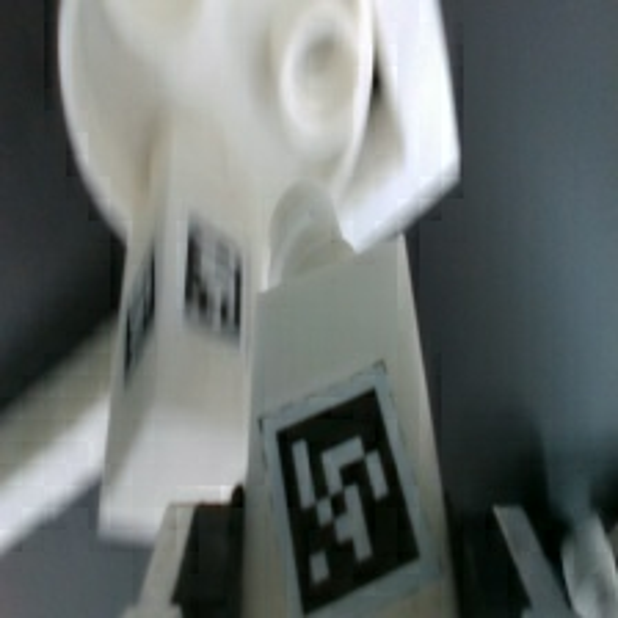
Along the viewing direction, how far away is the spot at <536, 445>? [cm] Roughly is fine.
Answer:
41 cm
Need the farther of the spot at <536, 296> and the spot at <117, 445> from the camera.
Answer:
the spot at <536, 296>
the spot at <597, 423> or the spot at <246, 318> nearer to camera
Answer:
the spot at <246, 318>
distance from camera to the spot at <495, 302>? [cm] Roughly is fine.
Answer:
29 cm
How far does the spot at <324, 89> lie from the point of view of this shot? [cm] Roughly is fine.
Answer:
17 cm
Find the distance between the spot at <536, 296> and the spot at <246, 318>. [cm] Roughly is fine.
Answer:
23 cm
